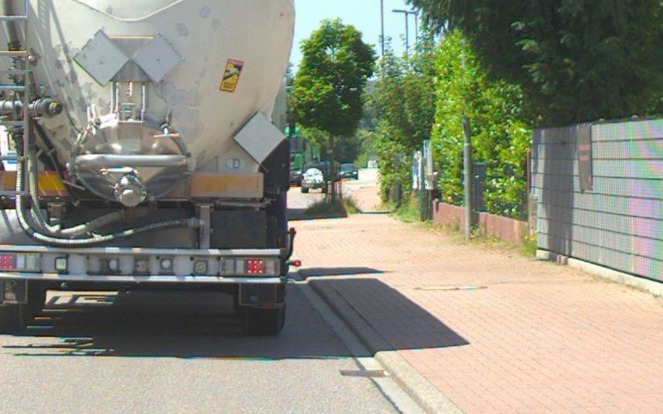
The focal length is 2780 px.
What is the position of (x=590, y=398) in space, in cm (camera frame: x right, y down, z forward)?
(158, 117, 1712)

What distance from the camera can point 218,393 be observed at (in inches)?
698

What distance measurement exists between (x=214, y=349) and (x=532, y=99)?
1727 cm

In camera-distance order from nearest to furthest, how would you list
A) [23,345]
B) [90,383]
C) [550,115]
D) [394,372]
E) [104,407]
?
[104,407] < [90,383] < [394,372] < [23,345] < [550,115]

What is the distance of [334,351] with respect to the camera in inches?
842

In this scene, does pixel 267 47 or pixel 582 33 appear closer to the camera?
pixel 267 47

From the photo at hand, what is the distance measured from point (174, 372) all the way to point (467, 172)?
1514 inches

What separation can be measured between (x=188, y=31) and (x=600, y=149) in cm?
1468

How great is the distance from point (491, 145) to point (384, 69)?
2757 centimetres

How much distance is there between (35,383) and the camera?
18337 millimetres

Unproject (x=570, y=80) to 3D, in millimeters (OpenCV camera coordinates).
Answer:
(2996, -1572, 35031)

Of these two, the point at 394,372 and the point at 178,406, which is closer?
the point at 178,406

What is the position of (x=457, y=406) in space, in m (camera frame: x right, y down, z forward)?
(0.76, 1.18, 16.66)

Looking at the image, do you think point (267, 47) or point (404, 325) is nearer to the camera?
point (267, 47)

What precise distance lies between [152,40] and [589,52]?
48.4 ft

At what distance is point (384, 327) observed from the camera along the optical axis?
24.0 meters

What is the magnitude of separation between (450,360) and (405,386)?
185cm

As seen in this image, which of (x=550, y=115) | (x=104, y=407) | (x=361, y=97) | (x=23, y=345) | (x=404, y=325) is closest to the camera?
(x=104, y=407)

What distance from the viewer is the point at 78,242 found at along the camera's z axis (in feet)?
66.5

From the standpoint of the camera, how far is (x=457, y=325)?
24.0m

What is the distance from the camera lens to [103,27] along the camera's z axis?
20390 mm

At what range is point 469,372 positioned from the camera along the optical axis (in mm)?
19326

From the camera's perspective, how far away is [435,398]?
701 inches
